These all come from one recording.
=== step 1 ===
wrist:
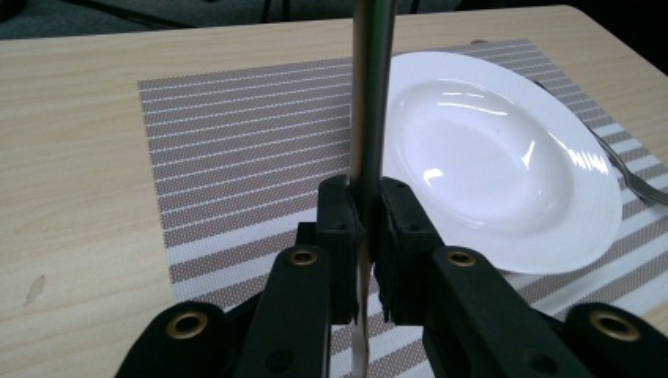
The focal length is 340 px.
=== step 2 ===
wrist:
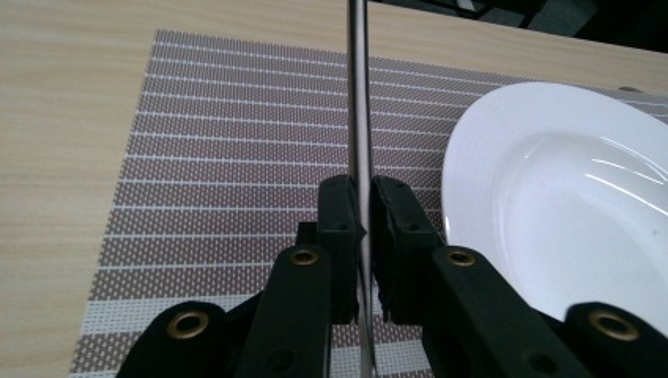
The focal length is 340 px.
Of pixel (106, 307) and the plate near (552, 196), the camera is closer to pixel (106, 307).
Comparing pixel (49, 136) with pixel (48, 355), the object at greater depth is pixel (49, 136).
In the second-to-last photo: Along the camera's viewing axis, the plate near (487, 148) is 11.4 inches out.
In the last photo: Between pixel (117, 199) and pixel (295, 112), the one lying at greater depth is pixel (295, 112).
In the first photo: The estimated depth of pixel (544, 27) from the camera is 18.1 inches.
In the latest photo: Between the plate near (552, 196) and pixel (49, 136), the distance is 9.9 inches.
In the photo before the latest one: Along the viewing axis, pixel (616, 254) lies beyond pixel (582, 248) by 1.8 inches.
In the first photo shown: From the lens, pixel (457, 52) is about 15.1 inches away.
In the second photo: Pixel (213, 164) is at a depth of 6.2 inches.
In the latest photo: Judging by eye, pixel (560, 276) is 6.5 inches from the camera.
